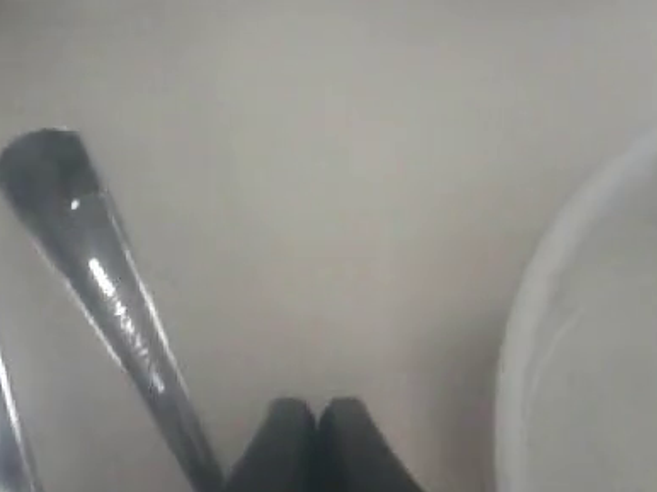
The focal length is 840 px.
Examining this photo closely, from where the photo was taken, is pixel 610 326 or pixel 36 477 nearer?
pixel 36 477

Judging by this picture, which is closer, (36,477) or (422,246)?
(36,477)

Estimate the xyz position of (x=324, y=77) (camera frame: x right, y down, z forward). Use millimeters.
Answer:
(-1, -39, 196)

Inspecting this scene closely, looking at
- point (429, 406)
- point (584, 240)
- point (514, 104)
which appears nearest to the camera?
point (584, 240)

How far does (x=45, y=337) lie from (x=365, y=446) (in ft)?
0.30

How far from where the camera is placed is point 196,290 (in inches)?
6.91

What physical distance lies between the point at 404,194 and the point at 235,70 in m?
0.05

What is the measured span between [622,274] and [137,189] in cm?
10.8

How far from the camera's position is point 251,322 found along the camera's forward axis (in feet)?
0.58

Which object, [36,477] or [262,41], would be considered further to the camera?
[262,41]

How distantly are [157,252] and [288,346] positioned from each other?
3.4 cm

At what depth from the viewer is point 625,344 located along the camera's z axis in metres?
0.19

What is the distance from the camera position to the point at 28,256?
169 mm

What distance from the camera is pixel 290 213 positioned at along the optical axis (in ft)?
0.61

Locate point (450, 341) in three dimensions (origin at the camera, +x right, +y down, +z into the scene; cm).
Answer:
(2.7, 2.1, 18.6)

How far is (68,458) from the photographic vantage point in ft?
0.53

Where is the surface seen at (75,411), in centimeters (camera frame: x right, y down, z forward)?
(-4.9, 3.2, 16.4)

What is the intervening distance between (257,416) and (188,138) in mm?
62

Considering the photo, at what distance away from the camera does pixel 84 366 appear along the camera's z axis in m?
0.17

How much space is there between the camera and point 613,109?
213 millimetres

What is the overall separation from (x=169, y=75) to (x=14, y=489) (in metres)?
0.09

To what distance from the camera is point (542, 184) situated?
0.20 m

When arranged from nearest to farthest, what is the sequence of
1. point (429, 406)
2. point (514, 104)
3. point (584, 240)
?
point (584, 240), point (429, 406), point (514, 104)
